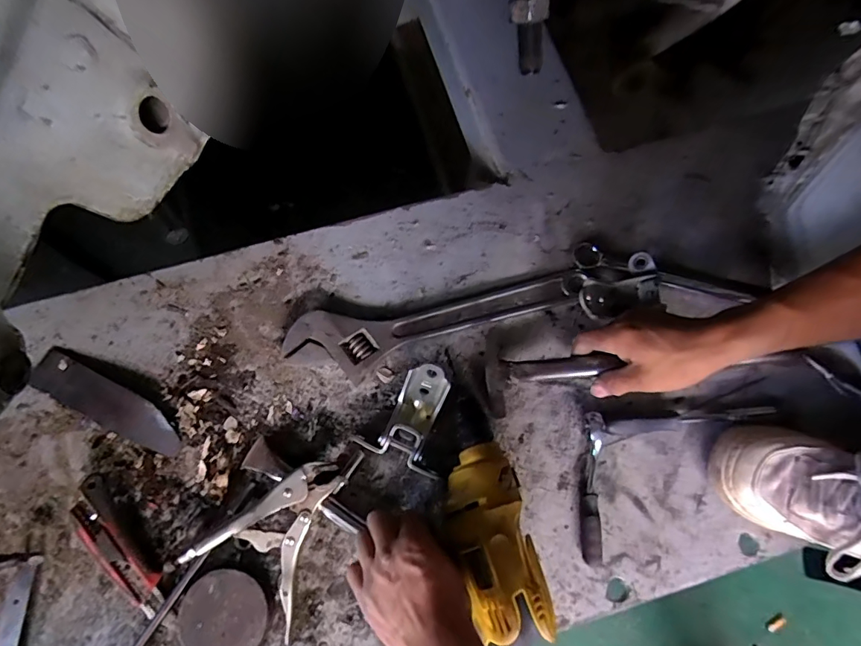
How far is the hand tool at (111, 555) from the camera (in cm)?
45.6
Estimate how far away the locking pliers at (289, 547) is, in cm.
45.8
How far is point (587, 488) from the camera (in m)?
0.465
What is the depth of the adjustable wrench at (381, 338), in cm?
52.3
